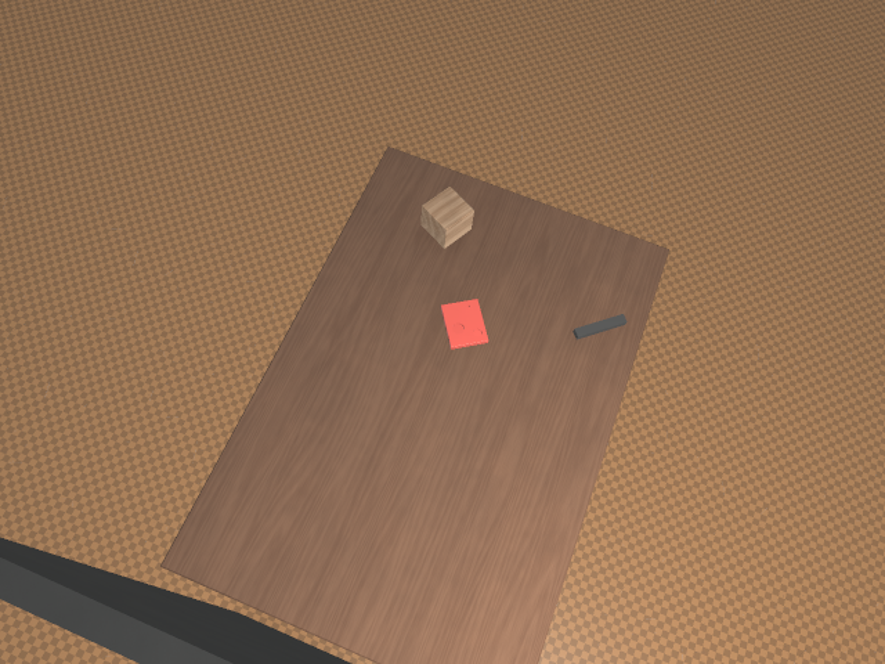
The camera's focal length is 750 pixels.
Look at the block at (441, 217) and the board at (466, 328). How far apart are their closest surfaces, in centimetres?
10.1 cm
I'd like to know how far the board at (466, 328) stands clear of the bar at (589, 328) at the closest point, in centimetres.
13.4 cm
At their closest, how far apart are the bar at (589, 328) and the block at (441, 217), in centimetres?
23.6 cm
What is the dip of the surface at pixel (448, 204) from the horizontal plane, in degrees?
0°
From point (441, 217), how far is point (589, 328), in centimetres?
28.5 cm
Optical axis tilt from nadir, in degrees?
24°
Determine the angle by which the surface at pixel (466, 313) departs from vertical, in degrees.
90°
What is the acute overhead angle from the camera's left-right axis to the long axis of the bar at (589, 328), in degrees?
19°
